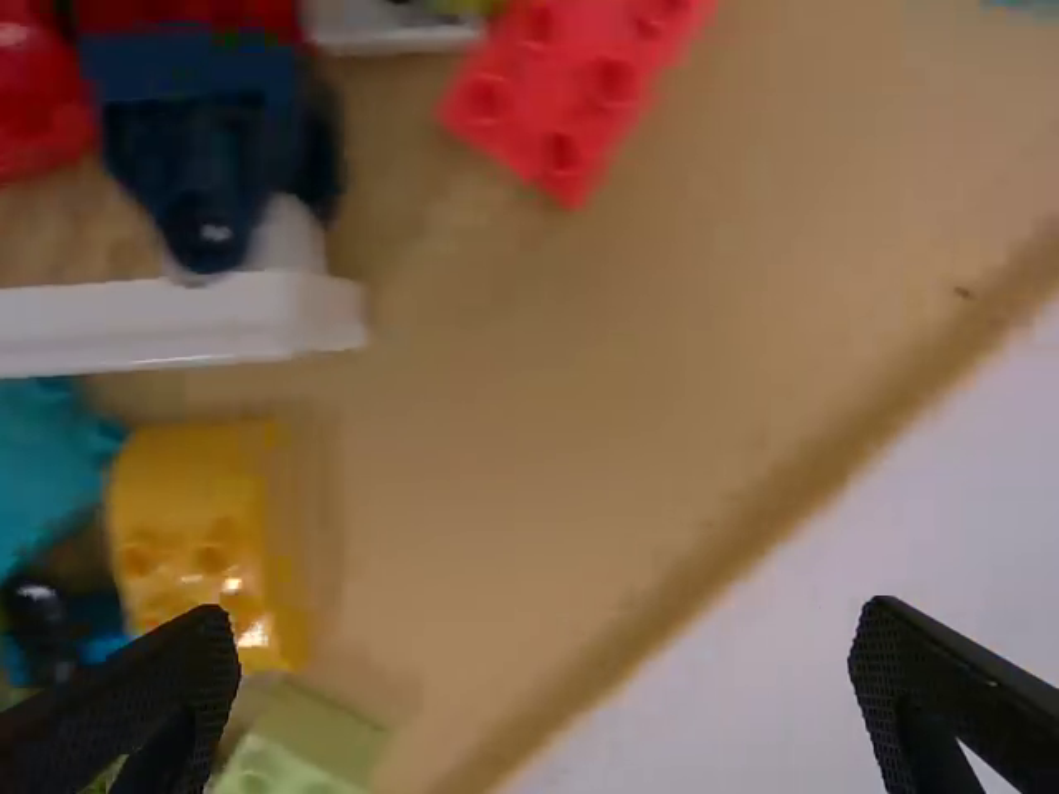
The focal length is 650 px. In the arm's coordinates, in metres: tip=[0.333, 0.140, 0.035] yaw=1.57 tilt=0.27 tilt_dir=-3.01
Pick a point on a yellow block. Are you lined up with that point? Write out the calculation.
Yellow block: pixel (189, 523)
Going straight down, the gripper lands at: (555, 499)
Error right in the picture ≈ -0.078 m
Error up in the picture ≈ 0.001 m
Picture right, in the arm's axes = (cos(yaw), sin(yaw)) = (cos(1.57), sin(1.57)) = (0.001, 1.000)
Picture up, in the arm's axes = (-sin(yaw), cos(yaw)) = (-1.000, 0.001)
Move = error right × picture right + error up × picture up = -0.078 × (0.001, 1.000) + 0.001 × (-1.000, 0.001) = (-0.001, -0.078) m
Target = tip + move = (0.333, 0.140) + (-0.001, -0.078) = (0.332, 0.062) m
Length of the move = √((-0.001)² + (-0.078)²) = 0.078 m
Lined up (within 0.02 m)? 0.078 ≥ 0.02, so no
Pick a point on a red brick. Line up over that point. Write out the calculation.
Red brick: pixel (565, 83)
Going straight down, the gripper lands at: (555, 499)
Error right in the picture ≈ 0.002 m
Error up in the picture ≈ 0.088 m
Picture right, in the arm's axes = (cos(yaw), sin(yaw)) = (cos(1.57), sin(1.57)) = (0.001, 1.000)
Picture up, in the arm's axes = (-sin(yaw), cos(yaw)) = (-1.000, 0.001)
Move = error right × picture right + error up × picture up = 0.002 × (0.001, 1.000) + 0.088 × (-1.000, 0.001) = (-0.088, 0.002) m
Target = tip + move = (0.333, 0.140) + (-0.088, 0.002) = (0.245, 0.142) m
Length of the move = √((-0.088)² + 0.002²) = 0.088 m
Lined up before the move (within 0.02 m)? 0.088 ≥ 0.02, so no
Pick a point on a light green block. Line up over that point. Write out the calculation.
Light green block: pixel (305, 745)
Going straight down, the gripper lands at: (555, 499)
Error right in the picture ≈ -0.062 m
Error up in the picture ≈ -0.061 m
Picture right, in the arm's axes = (cos(yaw), sin(yaw)) = (cos(1.57), sin(1.57)) = (0.001, 1.000)
Picture up, in the arm's axes = (-sin(yaw), cos(yaw)) = (-1.000, 0.001)
Move = error right × picture right + error up × picture up = -0.062 × (0.001, 1.000) + (-0.061) × (-1.000, 0.001) = (0.061, -0.062) m
Target = tip + move = (0.333, 0.140) + (0.061, -0.062) = (0.394, 0.078) m
Length of the move = √(0.061² + (-0.062)²) = 0.087 m
Lined up before the move (within 0.02 m)? 0.087 ≥ 0.02, so no
